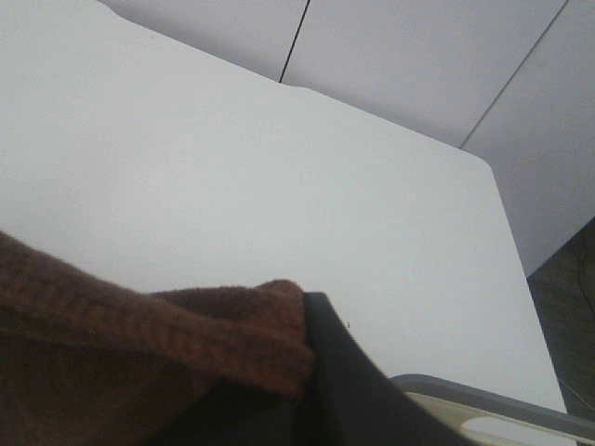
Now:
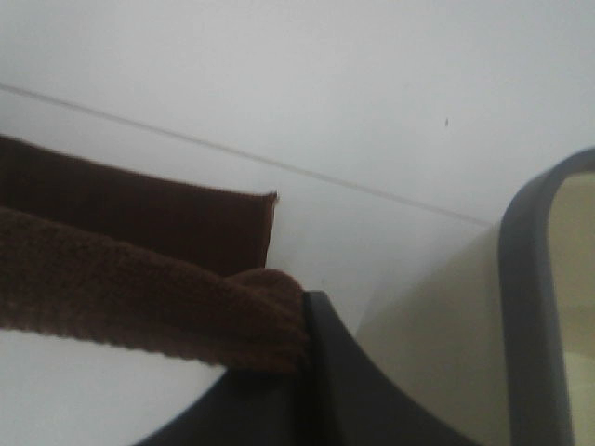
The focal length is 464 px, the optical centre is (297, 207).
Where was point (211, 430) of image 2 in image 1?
on the gripper
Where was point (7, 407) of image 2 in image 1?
out of view
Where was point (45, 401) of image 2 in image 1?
out of view
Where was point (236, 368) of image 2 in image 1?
on the gripper
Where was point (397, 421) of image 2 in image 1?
on the gripper
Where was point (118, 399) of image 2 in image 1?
out of view
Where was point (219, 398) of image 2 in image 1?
on the gripper
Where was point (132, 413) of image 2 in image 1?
out of view
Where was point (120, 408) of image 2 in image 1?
out of view
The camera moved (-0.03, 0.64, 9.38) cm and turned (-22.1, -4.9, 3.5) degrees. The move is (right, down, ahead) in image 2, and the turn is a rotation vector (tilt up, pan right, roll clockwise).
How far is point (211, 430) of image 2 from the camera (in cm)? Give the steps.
In image 1: it moves with the camera, so can't triangulate
Depth ≈ 6.3 cm
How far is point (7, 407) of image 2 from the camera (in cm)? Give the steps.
In image 1: out of view, so can't triangulate
Depth ≈ 27.1 cm
